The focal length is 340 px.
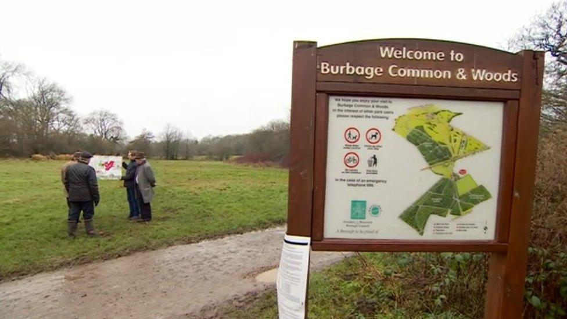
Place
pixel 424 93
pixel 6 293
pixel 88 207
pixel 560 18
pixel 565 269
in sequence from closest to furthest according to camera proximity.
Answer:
pixel 424 93
pixel 565 269
pixel 6 293
pixel 88 207
pixel 560 18

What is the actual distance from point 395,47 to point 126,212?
8.96 m

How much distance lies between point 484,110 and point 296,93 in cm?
129

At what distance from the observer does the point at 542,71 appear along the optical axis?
2.27 metres

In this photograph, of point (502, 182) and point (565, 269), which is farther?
point (565, 269)

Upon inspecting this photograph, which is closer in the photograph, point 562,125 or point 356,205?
point 356,205

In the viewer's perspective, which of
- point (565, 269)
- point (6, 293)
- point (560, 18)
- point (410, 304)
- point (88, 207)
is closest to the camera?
point (565, 269)

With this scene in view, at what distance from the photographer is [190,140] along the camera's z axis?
5009 cm

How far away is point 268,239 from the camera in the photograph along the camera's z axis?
7270 mm

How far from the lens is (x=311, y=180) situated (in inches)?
86.1

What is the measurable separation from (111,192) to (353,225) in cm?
1307

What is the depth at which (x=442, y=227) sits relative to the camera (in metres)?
2.28

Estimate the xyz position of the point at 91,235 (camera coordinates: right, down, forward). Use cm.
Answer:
(-393, 155, 692)

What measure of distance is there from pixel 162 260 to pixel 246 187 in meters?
9.75

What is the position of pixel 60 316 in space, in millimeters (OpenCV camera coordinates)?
(-2516, 1767, 3809)

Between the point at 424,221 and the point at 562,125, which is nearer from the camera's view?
the point at 424,221

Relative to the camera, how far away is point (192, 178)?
64.5 feet

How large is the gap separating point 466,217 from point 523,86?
3.12ft

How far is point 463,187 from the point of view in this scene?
228 centimetres

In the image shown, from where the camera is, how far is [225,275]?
5.11 m

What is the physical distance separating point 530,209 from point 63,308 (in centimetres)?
482

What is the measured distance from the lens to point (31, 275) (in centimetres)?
506

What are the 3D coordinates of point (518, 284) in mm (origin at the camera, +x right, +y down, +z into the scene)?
(1618, 860, 2328)
